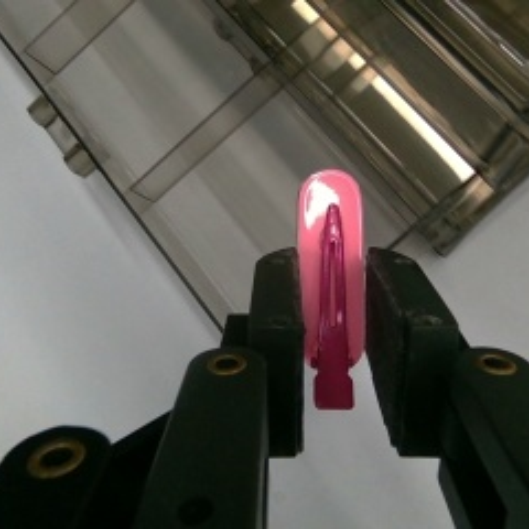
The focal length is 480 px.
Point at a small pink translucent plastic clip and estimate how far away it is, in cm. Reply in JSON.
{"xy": [329, 195], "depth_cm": 9.6}
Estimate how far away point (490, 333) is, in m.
0.182
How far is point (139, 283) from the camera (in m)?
0.204
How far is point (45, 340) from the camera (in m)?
0.205
